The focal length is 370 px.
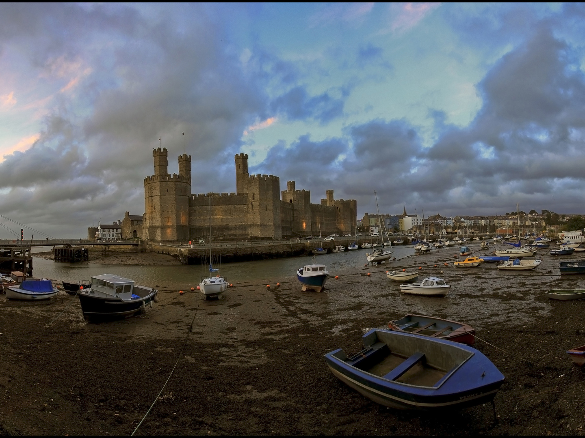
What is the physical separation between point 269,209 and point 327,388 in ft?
143

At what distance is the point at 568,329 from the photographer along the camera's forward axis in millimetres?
8254

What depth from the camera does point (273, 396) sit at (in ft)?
20.1

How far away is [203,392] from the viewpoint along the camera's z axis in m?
6.31

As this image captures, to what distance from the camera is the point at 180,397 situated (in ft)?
20.0

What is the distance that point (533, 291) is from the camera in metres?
14.4

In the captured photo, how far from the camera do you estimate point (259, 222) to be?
4913 centimetres

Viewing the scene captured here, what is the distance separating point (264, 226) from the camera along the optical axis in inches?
1936

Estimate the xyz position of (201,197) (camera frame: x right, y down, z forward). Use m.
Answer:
(-12.21, -2.85, 49.96)

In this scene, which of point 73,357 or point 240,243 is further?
point 240,243

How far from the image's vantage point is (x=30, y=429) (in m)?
4.66

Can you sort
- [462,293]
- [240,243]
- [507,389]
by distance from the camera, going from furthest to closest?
[240,243]
[462,293]
[507,389]

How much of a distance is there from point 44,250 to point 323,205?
166 feet

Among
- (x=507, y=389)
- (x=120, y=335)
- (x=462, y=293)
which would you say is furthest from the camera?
(x=462, y=293)

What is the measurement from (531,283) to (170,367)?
15.6 m

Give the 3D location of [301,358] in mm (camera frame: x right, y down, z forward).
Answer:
(180, 2931, 7860)

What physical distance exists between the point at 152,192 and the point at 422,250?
33170 mm

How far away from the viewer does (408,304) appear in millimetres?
13587

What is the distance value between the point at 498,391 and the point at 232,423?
4019 millimetres

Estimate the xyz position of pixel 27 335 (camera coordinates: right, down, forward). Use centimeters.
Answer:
(-670, 294, 941)

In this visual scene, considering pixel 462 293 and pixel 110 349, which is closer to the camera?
pixel 110 349

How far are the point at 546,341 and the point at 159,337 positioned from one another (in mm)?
9098

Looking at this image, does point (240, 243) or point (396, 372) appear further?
point (240, 243)
